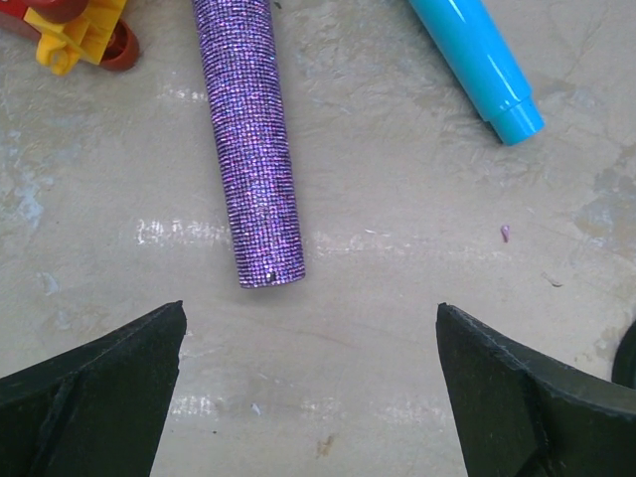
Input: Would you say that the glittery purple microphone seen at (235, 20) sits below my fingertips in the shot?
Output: no
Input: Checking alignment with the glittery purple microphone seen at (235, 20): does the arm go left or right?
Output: left
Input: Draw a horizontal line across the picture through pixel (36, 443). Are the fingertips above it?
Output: yes
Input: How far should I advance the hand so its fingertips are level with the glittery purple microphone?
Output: roughly 145mm
